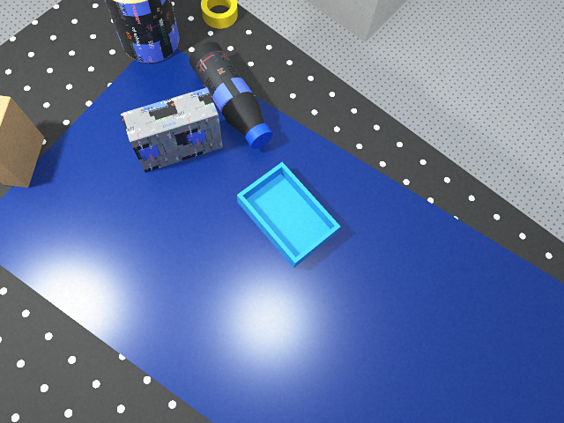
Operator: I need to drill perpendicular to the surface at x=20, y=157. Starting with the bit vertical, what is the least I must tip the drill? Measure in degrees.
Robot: 90
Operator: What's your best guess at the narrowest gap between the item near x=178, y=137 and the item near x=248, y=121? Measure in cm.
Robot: 1
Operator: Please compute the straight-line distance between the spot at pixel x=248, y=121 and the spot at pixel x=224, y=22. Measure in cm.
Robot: 17
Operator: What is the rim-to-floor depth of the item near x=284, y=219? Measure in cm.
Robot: 2
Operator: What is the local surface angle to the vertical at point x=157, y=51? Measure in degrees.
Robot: 0
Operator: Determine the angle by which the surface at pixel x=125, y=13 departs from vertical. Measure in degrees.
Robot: 0
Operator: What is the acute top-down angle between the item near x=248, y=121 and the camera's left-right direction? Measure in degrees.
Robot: 58
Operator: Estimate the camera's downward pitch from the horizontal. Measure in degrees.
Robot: 70
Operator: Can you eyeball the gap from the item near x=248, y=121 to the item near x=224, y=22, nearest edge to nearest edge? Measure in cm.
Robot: 5
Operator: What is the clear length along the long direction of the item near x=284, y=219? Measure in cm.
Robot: 9
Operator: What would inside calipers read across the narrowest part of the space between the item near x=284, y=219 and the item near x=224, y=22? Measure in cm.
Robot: 22
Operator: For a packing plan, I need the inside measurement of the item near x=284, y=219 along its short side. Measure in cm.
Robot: 6
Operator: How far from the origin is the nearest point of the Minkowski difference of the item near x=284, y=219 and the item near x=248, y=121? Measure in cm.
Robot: 4
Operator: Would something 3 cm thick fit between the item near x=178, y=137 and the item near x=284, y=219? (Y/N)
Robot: Y
